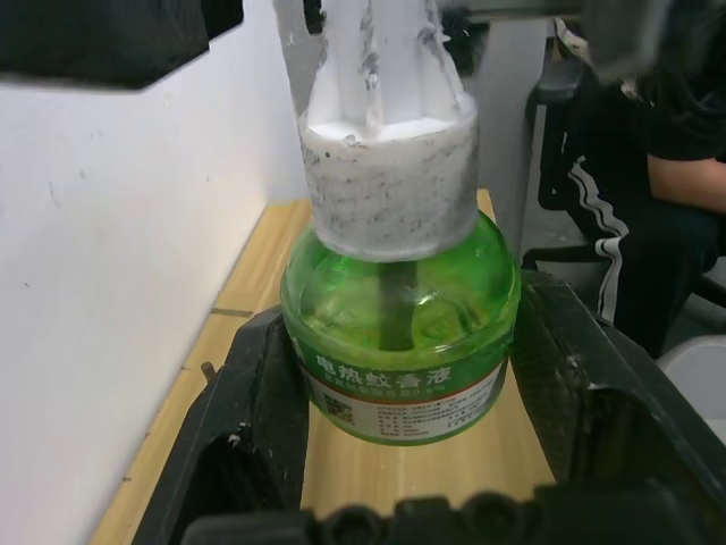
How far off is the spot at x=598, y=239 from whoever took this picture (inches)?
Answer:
34.0 in
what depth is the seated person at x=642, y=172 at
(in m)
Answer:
0.808 m
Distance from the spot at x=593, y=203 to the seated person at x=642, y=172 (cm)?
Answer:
9.6 cm
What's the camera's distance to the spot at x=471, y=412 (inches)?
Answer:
3.1 in
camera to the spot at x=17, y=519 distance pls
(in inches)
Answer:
8.8 in
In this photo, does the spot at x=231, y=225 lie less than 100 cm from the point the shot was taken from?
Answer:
yes
